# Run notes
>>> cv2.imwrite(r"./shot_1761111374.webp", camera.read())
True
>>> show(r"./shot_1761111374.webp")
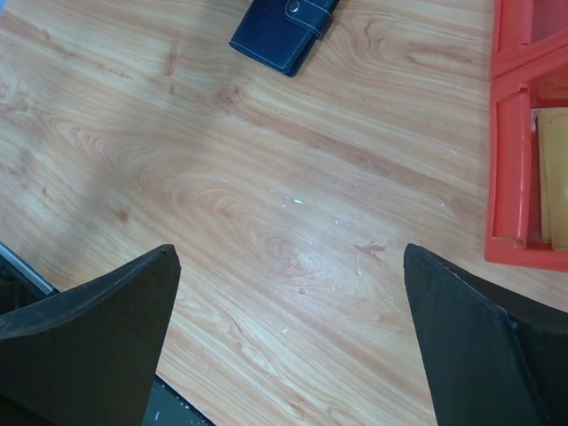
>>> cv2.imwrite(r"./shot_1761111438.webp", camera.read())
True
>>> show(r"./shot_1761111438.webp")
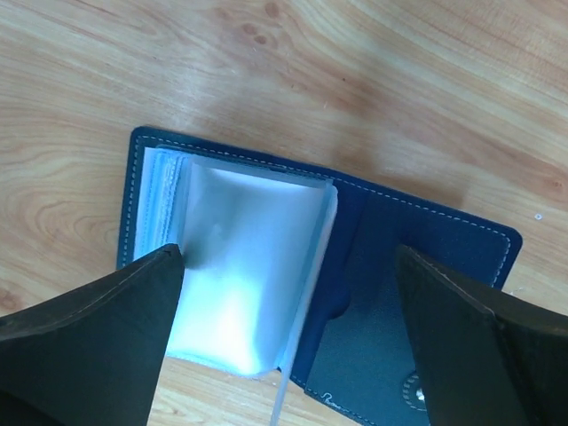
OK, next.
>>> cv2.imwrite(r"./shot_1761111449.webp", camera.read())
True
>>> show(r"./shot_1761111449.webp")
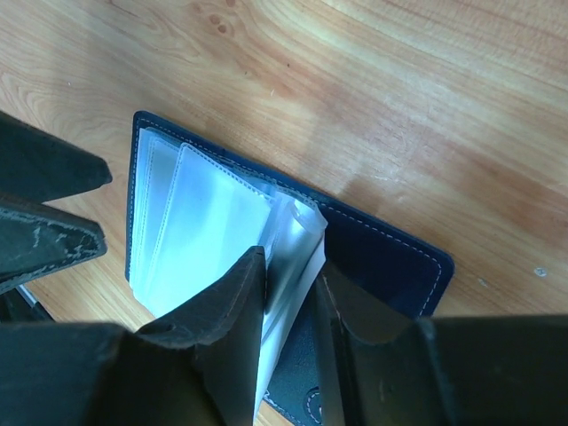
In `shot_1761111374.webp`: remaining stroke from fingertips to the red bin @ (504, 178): 3 inches
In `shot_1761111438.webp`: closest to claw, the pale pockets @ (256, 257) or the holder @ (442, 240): the pale pockets
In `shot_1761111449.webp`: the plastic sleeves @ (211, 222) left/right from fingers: left by 1 inch
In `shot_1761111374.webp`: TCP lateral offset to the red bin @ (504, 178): right by 5 inches
